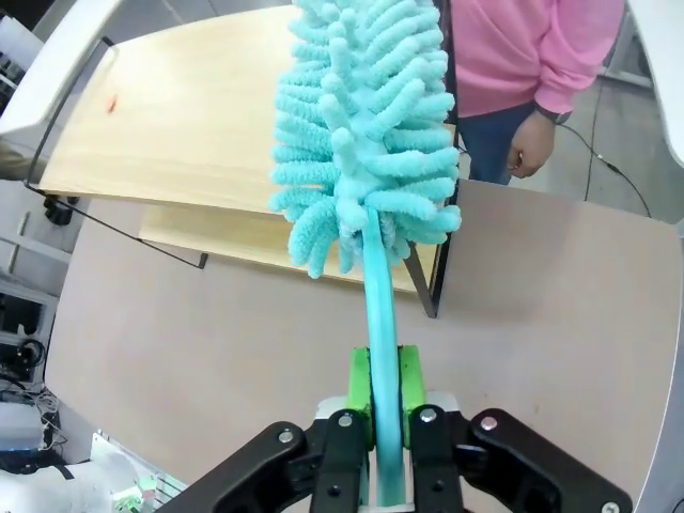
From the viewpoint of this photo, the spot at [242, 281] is 0.601 meters away.
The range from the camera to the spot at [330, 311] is 0.548 meters.
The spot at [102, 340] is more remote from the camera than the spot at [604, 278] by 0.218 meters.
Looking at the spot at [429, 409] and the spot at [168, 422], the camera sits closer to the spot at [429, 409].
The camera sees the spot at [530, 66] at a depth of 0.458 meters.
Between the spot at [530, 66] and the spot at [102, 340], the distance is 0.880 meters.
